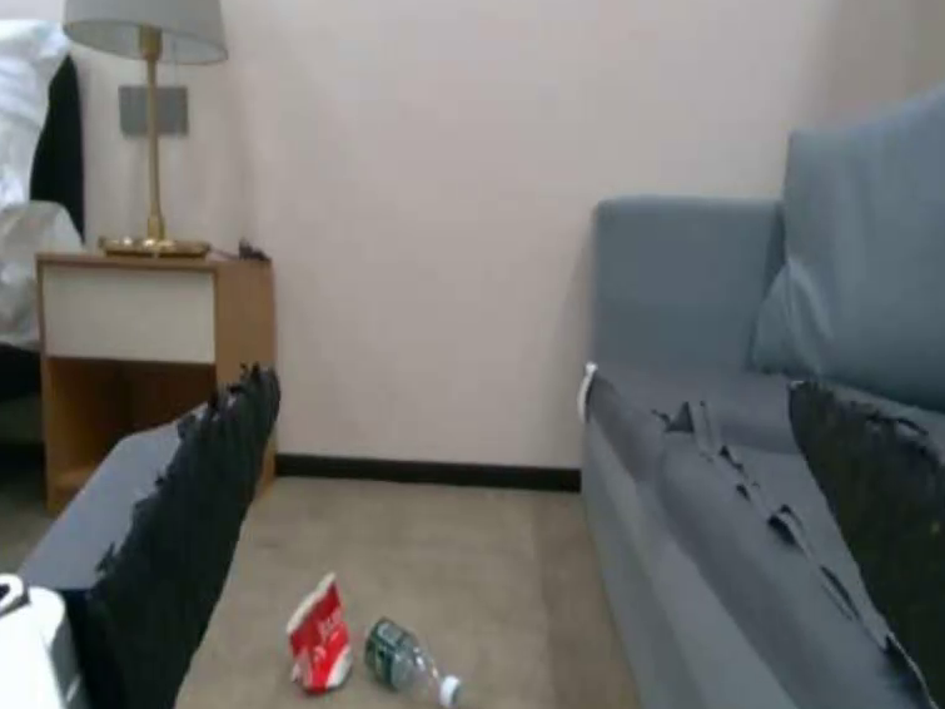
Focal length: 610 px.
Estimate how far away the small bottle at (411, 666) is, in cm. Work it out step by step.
Physical size ≈ 15.2 cm
Edges: (367, 640), (459, 695)
Apparent size = sqrt((459 - 367)^2 + (695 - 640)^2) = 107 px
Distance = focal length * physical size / apparent size = 610 * 15.2 / 107 = 86.7 cm
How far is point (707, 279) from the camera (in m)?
1.415
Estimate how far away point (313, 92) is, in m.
1.565
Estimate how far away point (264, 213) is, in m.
1.603
